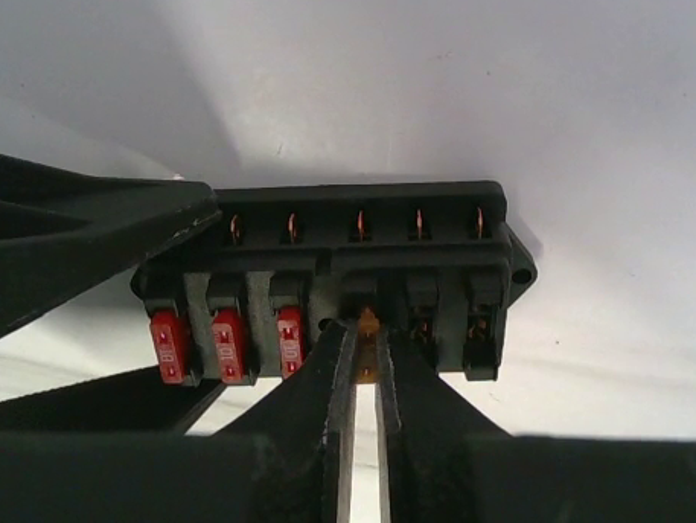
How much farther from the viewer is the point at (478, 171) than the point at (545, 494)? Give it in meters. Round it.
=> The point at (478, 171) is farther by 0.13 m.
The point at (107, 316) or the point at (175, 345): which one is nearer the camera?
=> The point at (175, 345) is closer to the camera.
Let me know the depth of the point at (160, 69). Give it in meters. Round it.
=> About 0.15 m.
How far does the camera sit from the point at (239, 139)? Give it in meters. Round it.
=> Roughly 0.16 m.
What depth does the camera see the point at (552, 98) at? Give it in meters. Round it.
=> 0.15 m.
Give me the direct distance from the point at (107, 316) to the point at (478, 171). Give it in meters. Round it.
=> Just about 0.12 m.
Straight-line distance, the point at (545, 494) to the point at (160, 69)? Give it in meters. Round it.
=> The distance is about 0.14 m.
